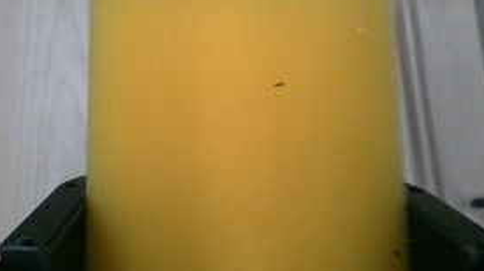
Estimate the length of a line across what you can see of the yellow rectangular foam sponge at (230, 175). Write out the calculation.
Real span ≈ 6.7 cm
Endpoints: (88, 175), (402, 175)
Span in the image = 402 - 88 = 314 px
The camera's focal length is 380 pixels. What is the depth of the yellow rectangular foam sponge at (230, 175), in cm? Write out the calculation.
Distance from the camera = focal length * real span / span in the image = 380 * 6.7 / 314 = 8.1 cm
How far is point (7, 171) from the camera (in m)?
0.173
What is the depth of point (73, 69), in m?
0.176
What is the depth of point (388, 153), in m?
0.081
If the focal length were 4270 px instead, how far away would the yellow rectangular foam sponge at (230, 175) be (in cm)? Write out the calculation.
Distance from the camera = focal length * real span / span in the image = 4270 * 6.7 / 314 = 91.1 cm
